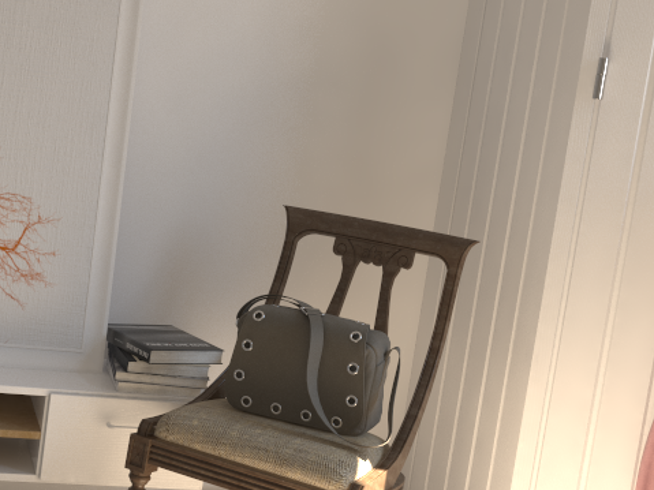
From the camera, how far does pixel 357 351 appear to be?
2.38 meters

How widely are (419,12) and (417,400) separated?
1069mm

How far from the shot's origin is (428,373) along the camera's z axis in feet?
8.35

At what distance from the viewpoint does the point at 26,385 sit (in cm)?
257

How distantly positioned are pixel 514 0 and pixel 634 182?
1.97ft

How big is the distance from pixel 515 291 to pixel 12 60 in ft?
4.09

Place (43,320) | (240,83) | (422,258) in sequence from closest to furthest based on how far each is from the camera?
1. (43,320)
2. (240,83)
3. (422,258)

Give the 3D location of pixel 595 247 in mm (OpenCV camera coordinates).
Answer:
(561, 5, 2548)

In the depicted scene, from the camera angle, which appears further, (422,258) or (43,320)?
(422,258)

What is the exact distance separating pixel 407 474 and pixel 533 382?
26.1 inches

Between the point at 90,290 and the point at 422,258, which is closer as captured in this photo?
the point at 90,290

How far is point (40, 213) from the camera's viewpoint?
273cm

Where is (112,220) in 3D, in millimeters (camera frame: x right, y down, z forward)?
(-498, -57, 2775)

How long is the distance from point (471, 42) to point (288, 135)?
1.72 feet

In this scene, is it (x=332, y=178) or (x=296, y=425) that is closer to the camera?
(x=296, y=425)

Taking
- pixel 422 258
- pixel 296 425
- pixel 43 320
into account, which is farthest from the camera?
pixel 422 258

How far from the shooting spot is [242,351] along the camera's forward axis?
245 centimetres

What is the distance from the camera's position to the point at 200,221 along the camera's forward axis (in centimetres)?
296

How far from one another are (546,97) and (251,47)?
74 cm

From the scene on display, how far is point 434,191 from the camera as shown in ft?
10.3

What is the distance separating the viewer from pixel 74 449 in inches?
103

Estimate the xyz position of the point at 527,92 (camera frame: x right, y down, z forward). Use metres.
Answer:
(0.45, -0.35, 2.76)

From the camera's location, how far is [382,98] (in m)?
3.07
